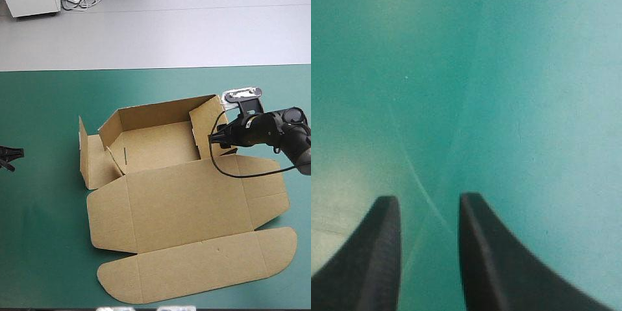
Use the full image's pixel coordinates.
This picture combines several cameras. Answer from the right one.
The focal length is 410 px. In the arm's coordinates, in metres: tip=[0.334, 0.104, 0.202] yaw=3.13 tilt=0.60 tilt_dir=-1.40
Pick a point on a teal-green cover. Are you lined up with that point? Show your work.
Teal-green cover: at (537, 61)
Going straight down, the gripper lands at: (454, 217)
Error right in the image ~ 0.052 m
Error up in the image ~ 0.088 m
Image right, in the arm's axes = (cos(yaw), sin(yaw)) = (cos(3.13), sin(3.13)) = (-1.000, 0.012)
Image up, in the arm's axes = (-sin(yaw), cos(yaw)) = (-0.012, -1.000)
Move = error right * image right + error up * image up = 0.052 * (-1.000, 0.012) + 0.088 * (-0.012, -1.000) = (-0.053, -0.087) m
New position = tip + move = (0.334, 0.104) + (-0.053, -0.087) = (0.281, 0.017) m
Length of the move = sqrt((-0.053)**2 + (-0.087)**2) = 0.102 m
Lined up (within 0.02 m)? 0.102 >= 0.02, so no
